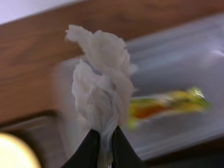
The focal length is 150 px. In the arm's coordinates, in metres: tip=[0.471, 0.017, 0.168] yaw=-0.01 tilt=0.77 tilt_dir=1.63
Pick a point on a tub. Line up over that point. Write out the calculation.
Tub: at (221, 56)
Spot straight below the gripper: (103, 139)
Offset right in the picture ≈ 0.217 m
Offset up in the picture ≈ 0.150 m
Picture right, in the arm's axes = (cos(yaw), sin(yaw)) = (cos(-0.01), sin(-0.01)) = (1.000, -0.010)
Picture up, in the arm's axes = (-sin(yaw), cos(yaw)) = (0.010, 1.000)
Move = offset right × picture right + offset up × picture up = 0.217 × (1.000, -0.010) + 0.150 × (0.010, 1.000) = (0.218, 0.148) m
New position = tip + move = (0.471, 0.017) + (0.218, 0.148) = (0.689, 0.165) m
Distance to move = √(0.218² + 0.148²) = 0.263 m
Already lined up (within 0.02 m)? 0.263 ≥ 0.02, so no
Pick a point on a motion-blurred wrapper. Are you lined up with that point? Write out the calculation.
Motion-blurred wrapper: at (166, 105)
Spot straight below the gripper: (103, 139)
Offset right in the picture ≈ 0.092 m
Offset up in the picture ≈ 0.052 m
Picture right, in the arm's axes = (cos(yaw), sin(yaw)) = (cos(-0.01), sin(-0.01)) = (1.000, -0.010)
Picture up, in the arm's axes = (-sin(yaw), cos(yaw)) = (0.010, 1.000)
Move = offset right × picture right + offset up × picture up = 0.092 × (1.000, -0.010) + 0.052 × (0.010, 1.000) = (0.093, 0.051) m
New position = tip + move = (0.471, 0.017) + (0.093, 0.051) = (0.564, 0.068) m
Distance to move = √(0.093² + 0.051²) = 0.106 m
Lined up (within 0.02 m)? 0.106 ≥ 0.02, so no
